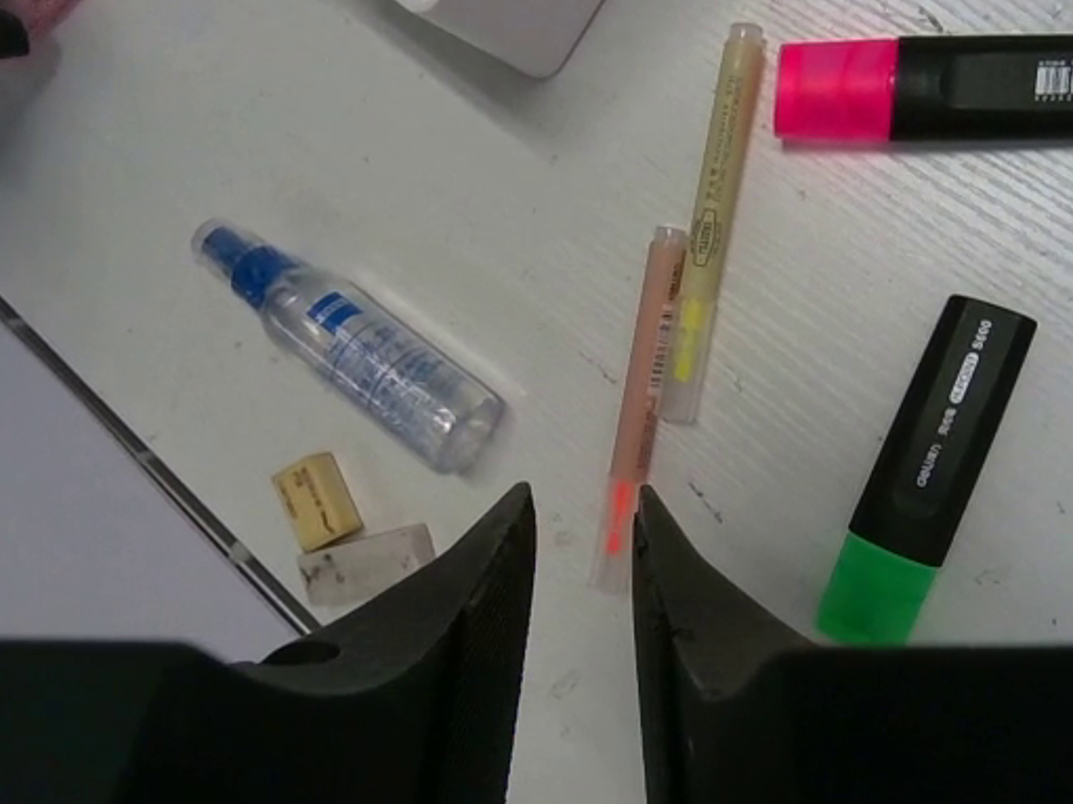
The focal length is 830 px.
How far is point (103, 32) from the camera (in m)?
0.337
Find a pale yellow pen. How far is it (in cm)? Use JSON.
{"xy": [746, 47], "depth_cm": 23.9}
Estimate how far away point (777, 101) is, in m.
0.231
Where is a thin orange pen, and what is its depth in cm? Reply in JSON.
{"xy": [639, 420], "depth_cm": 26.3}
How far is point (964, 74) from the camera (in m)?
0.212
